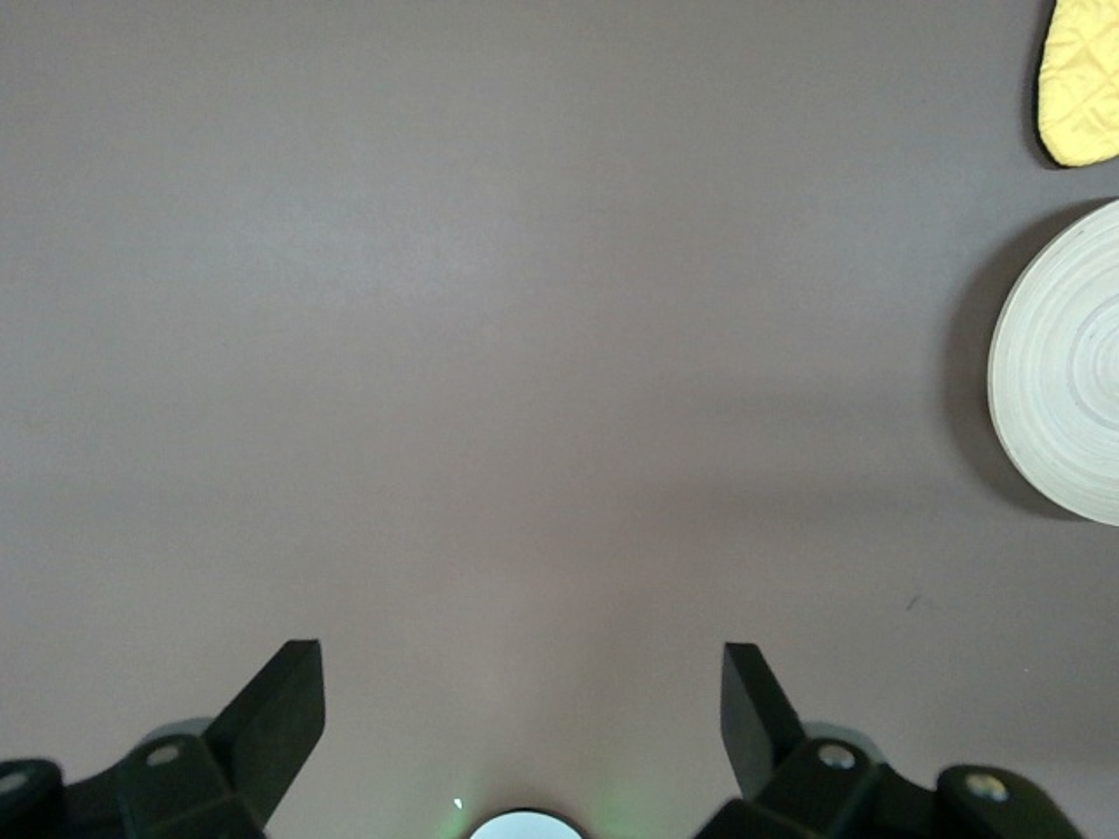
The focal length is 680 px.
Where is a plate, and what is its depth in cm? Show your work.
Location: (1055, 348)
Opposite edges: (1053, 240), (1053, 500)
Size in the image = 500 - 240 = 260 px
Physical size: about 23.0 cm
Depth = focal length * physical size / size in the image = 680 * 23.0 / 260 = 60.2 cm
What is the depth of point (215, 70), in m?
0.608
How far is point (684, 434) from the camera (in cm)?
65.0
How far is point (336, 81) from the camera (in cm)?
60.6
